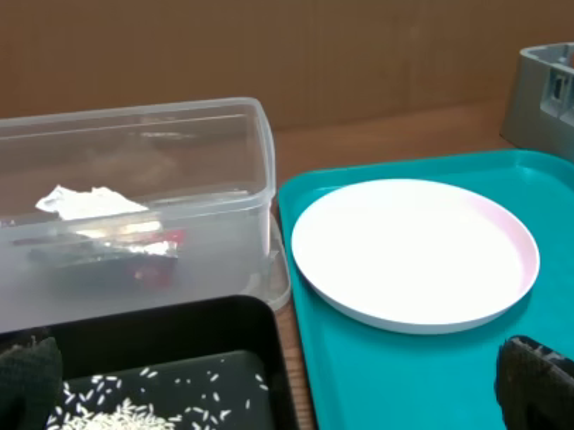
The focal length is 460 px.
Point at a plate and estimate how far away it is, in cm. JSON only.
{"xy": [415, 254], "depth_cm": 37.1}
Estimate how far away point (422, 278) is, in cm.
34.8
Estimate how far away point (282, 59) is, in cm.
58.6
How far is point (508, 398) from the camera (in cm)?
9.1
